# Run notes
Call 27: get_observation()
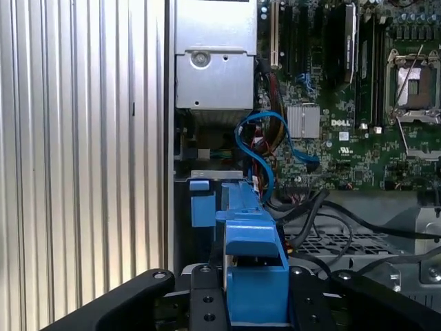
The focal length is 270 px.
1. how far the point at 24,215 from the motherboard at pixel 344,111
468 millimetres
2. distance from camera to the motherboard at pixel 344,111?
370 millimetres
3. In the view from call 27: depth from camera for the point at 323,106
368 millimetres
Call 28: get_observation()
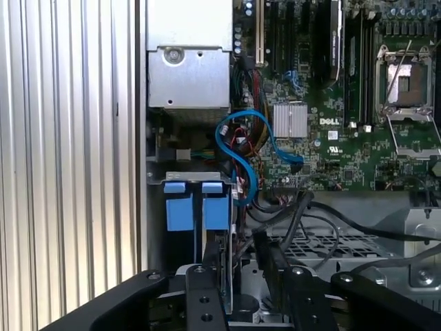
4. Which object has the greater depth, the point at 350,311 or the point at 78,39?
the point at 78,39
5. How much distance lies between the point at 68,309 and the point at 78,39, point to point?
373 millimetres
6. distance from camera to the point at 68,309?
378 millimetres
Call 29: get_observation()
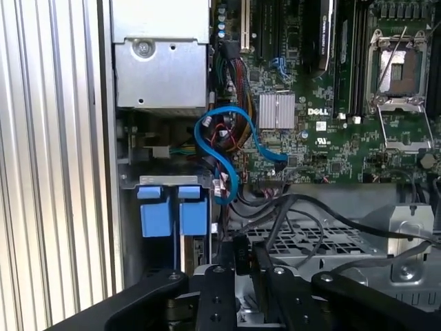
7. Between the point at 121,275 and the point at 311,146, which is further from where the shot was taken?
the point at 311,146
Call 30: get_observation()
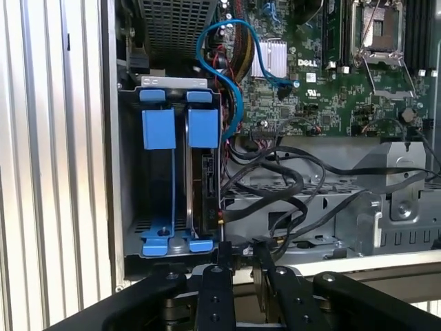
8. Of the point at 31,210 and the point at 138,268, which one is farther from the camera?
the point at 31,210
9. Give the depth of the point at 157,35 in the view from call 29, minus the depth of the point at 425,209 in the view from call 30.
-114 millimetres
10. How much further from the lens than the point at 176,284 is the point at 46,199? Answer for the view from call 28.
259 millimetres
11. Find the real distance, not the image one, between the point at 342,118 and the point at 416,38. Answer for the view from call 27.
148 millimetres
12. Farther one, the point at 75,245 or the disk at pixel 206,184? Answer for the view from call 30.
the point at 75,245
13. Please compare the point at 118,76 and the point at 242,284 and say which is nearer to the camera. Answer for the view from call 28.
the point at 242,284
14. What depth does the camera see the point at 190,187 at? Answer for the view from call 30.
197 millimetres
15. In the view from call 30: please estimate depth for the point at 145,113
180 millimetres
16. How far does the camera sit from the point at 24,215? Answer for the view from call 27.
380 millimetres
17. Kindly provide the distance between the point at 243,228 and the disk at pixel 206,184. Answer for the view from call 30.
82 millimetres
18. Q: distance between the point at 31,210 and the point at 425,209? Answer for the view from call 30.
446 millimetres
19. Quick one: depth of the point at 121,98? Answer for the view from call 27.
382 millimetres
